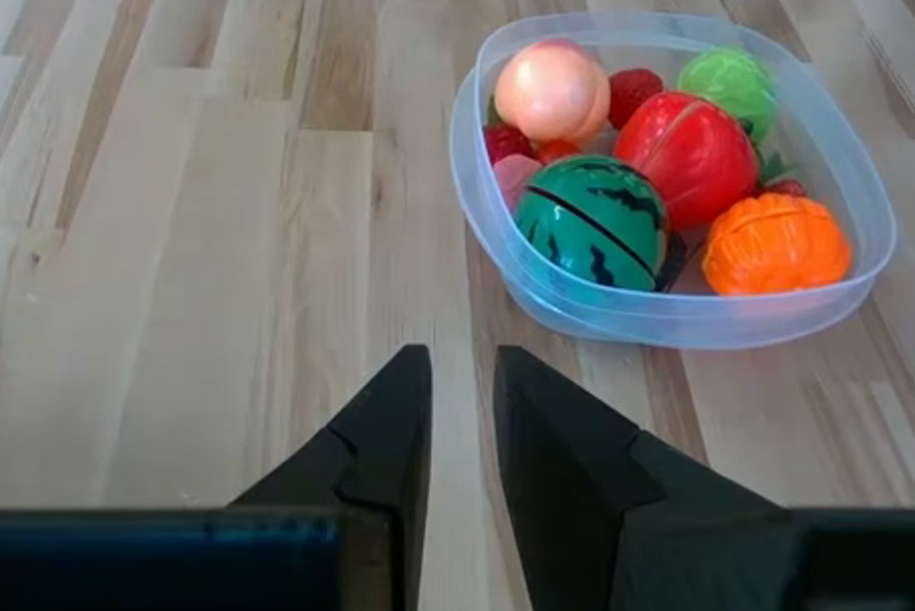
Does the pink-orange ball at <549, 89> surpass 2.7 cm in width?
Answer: yes
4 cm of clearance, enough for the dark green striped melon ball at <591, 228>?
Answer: no
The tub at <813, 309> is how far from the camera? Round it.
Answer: approx. 24 cm
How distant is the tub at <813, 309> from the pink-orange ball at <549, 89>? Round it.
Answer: approx. 14 cm
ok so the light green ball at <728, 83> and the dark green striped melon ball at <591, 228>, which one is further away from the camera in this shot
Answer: the light green ball
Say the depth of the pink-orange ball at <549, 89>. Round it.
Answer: approx. 29 cm
